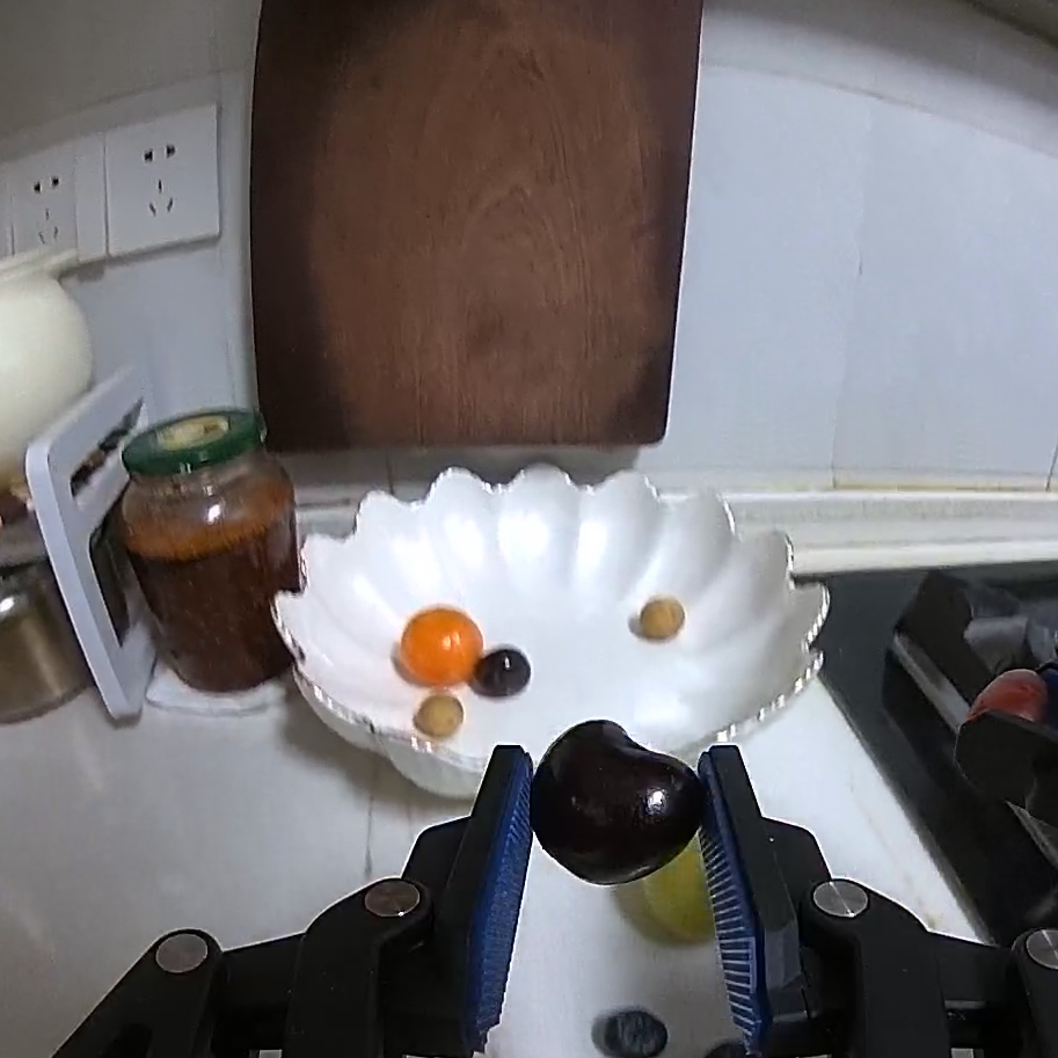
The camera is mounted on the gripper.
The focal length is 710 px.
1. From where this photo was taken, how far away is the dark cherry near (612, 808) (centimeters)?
11.0 cm
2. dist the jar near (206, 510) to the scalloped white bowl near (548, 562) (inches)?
9.0 in
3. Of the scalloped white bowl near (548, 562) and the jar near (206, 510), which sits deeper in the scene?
the scalloped white bowl
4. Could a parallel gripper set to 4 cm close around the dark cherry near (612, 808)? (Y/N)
Y
